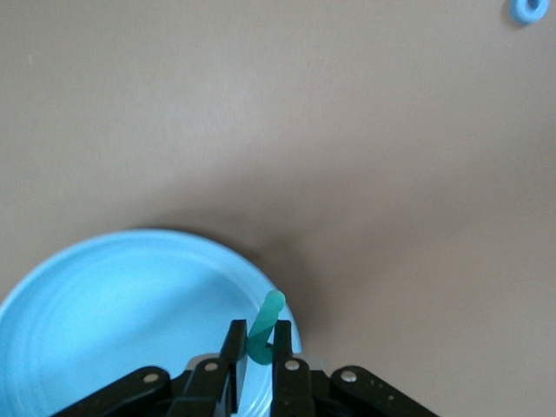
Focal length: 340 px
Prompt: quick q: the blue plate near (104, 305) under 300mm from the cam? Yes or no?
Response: yes

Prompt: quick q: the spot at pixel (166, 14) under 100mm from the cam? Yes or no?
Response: no

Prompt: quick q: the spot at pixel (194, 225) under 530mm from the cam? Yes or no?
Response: yes

